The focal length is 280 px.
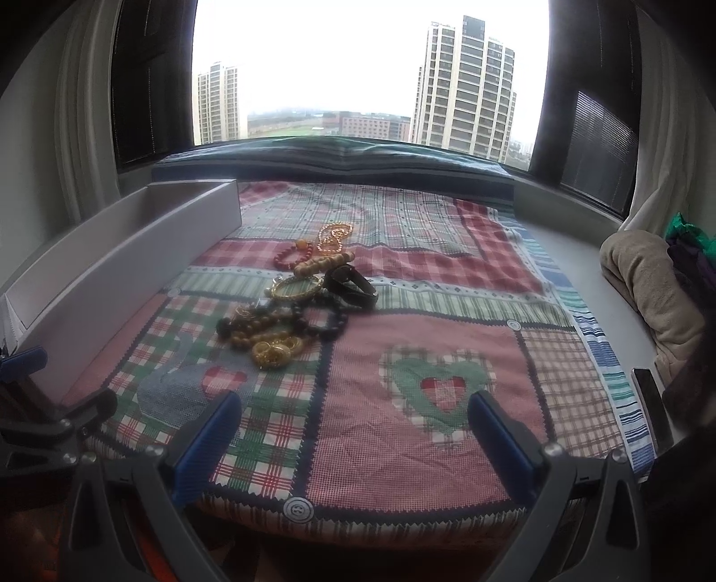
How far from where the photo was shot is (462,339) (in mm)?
306

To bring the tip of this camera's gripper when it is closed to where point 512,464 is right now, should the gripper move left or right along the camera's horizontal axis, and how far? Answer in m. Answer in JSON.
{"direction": "right", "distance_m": 0.050}

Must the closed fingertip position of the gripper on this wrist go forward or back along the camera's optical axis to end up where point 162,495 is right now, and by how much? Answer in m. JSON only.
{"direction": "back", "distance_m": 0.086}

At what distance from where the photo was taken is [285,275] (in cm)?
38.5

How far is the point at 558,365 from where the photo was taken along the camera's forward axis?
0.915 ft

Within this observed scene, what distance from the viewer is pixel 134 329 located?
0.279 metres

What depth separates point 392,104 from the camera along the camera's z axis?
26.51 inches

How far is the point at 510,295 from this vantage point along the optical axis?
384mm

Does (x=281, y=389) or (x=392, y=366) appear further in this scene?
(x=392, y=366)

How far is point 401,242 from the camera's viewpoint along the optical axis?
0.472m

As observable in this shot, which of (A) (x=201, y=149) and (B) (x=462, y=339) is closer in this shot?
(B) (x=462, y=339)

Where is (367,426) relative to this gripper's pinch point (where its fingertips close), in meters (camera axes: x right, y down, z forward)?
(0.011, 0.064, 0.092)

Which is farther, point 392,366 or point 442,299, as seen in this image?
point 442,299

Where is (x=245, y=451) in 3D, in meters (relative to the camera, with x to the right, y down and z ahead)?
(-0.089, 0.117, 0.194)

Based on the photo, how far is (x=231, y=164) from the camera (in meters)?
0.678

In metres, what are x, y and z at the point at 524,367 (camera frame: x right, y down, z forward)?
(0.204, 0.070, 0.278)

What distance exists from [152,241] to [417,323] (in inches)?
14.81

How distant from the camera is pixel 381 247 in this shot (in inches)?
17.49

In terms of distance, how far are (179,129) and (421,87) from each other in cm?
85.3

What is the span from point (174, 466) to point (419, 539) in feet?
0.636

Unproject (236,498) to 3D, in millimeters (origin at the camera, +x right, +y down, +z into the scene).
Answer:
(-89, 145, 160)

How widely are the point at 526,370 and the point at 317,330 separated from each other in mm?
249

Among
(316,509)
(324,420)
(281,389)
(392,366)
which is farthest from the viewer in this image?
(392,366)

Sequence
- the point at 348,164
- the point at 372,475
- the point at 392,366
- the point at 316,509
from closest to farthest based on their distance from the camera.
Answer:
the point at 316,509 → the point at 372,475 → the point at 392,366 → the point at 348,164

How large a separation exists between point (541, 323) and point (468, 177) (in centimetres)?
50.7

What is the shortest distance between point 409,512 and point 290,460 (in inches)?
4.04

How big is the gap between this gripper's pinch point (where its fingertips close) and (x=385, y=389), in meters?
0.132
